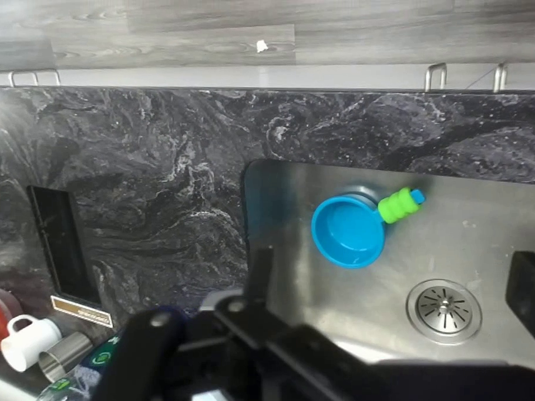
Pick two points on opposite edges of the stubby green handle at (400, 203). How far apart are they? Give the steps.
Actual size ≈ 6.6 cm
Endpoints: (380, 215), (421, 193)
Size in the image = √((421 − 380)² + (215 − 193)²) = 47 px
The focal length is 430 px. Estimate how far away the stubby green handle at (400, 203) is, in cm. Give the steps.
Depth = focal length × actual size ÷ size in the image = 430 × 6.6 ÷ 47 = 60.4 cm
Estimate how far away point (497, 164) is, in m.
0.43
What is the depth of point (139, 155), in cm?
65.6
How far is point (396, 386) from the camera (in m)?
0.08
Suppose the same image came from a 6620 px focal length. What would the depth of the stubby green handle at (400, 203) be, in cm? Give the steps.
Depth = focal length × actual size ÷ size in the image = 6620 × 6.6 ÷ 47 = 929.6 cm
